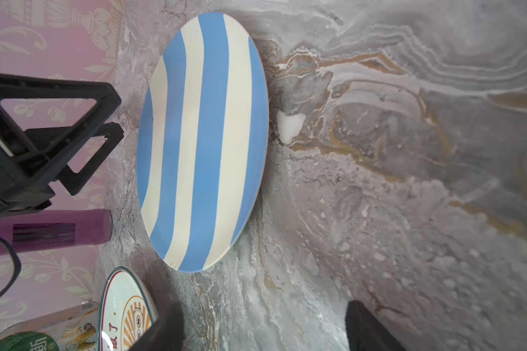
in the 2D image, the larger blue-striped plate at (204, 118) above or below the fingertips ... above
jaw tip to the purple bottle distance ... 36.6 cm
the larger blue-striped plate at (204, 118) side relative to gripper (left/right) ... left
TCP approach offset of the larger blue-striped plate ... 12.9 cm
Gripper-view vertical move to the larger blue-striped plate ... up
